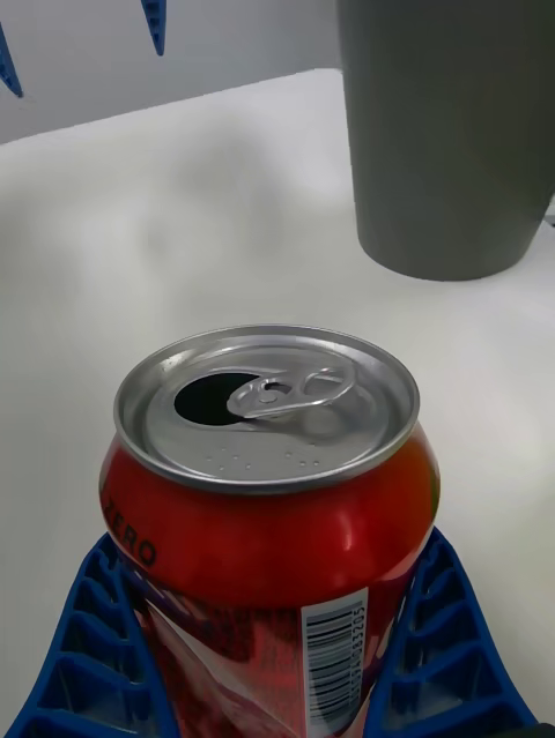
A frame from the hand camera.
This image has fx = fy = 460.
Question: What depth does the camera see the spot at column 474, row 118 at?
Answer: 290 mm

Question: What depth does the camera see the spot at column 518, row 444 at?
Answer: 295 mm

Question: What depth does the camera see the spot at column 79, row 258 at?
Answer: 484 mm

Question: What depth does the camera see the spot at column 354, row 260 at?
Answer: 452 mm

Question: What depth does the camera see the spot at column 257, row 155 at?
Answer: 653 mm

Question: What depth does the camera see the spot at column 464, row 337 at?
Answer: 364 mm

